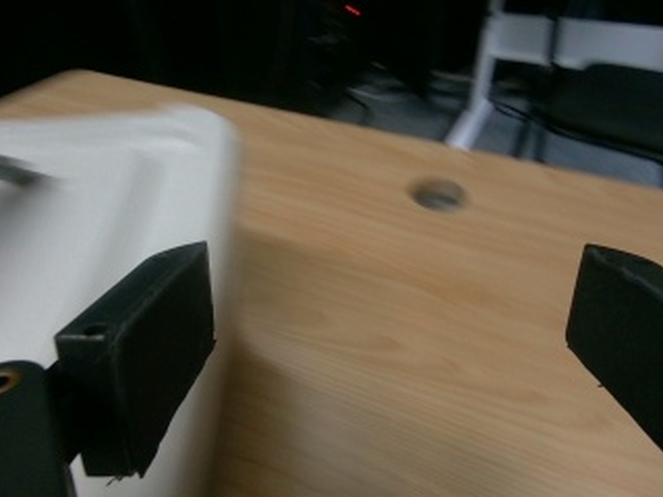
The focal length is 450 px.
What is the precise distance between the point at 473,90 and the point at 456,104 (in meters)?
0.210

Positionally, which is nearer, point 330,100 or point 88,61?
point 88,61

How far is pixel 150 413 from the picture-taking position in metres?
0.070

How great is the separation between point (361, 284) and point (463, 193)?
0.465 ft

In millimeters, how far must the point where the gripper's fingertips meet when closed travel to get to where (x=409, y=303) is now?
199

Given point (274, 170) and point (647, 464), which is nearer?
point (647, 464)

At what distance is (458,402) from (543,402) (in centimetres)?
4.7

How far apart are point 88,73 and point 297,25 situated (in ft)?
4.172

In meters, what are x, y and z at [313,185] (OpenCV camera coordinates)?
(-0.016, -0.058, 0.414)

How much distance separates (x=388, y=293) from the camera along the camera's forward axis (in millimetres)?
313

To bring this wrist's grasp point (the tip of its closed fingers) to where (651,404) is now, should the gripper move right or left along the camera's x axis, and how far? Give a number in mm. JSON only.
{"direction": "right", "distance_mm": 41}

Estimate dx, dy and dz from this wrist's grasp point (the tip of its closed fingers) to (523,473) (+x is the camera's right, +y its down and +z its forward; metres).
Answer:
(0.083, 0.106, 0.108)

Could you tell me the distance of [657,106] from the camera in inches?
35.36

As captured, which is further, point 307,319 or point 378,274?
point 378,274

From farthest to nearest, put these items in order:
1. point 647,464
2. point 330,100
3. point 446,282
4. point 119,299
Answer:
point 330,100, point 446,282, point 647,464, point 119,299

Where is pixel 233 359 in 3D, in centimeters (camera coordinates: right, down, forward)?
(-6.0, 6.8, 27.9)

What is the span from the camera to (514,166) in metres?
0.422

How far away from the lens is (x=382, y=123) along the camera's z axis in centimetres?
181.7

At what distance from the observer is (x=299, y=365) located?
273 mm

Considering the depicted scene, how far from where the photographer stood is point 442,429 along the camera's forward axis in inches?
9.41

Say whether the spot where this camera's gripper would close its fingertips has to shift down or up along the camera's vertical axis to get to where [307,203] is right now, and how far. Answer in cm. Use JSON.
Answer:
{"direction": "up", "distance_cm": 4.5}

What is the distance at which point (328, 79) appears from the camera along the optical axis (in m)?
2.045

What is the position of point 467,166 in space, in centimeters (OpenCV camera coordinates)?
(12.9, -7.8, 42.5)

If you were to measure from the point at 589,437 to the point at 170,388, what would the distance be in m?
0.237

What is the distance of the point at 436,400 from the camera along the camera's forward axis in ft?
0.824

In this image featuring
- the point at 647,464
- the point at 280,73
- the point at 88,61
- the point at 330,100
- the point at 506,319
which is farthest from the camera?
the point at 330,100

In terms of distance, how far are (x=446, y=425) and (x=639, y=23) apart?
130.8 centimetres
